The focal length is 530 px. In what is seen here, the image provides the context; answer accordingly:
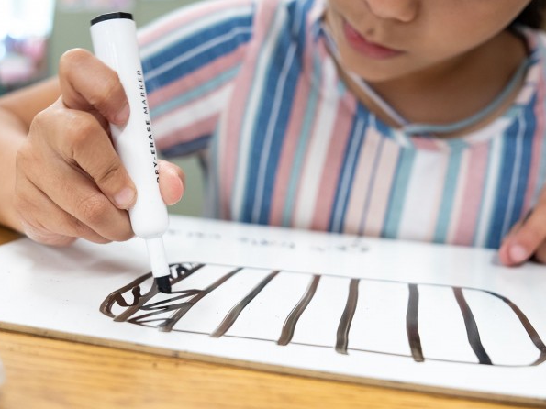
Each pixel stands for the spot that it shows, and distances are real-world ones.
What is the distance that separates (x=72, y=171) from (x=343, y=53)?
0.79 feet

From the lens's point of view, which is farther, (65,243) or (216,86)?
(216,86)

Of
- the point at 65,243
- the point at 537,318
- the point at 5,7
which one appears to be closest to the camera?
the point at 537,318

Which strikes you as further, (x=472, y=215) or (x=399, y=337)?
(x=472, y=215)

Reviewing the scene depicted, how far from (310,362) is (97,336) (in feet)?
0.29

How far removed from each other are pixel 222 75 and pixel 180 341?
34cm

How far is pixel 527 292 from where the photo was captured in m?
0.31

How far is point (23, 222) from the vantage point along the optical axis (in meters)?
0.31

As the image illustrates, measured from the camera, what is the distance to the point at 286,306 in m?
0.26

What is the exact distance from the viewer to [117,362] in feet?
0.67

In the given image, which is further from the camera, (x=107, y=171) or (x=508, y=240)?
(x=508, y=240)

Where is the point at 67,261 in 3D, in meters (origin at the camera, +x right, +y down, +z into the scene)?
(-0.12, 0.03, 0.31)

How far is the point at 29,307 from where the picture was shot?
0.79 feet

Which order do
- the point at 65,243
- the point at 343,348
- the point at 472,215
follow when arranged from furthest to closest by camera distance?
the point at 472,215
the point at 65,243
the point at 343,348

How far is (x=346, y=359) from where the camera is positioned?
0.21 m

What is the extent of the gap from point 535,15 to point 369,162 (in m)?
0.24

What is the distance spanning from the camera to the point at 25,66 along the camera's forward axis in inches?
52.3

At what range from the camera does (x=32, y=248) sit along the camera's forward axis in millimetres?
323

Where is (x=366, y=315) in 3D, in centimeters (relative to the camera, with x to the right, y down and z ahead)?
(5, 5, 26)

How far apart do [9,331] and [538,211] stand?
0.34 metres

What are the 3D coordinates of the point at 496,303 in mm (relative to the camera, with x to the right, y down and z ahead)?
(122, 54, 289)

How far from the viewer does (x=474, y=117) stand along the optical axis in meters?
0.50

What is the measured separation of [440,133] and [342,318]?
299 mm
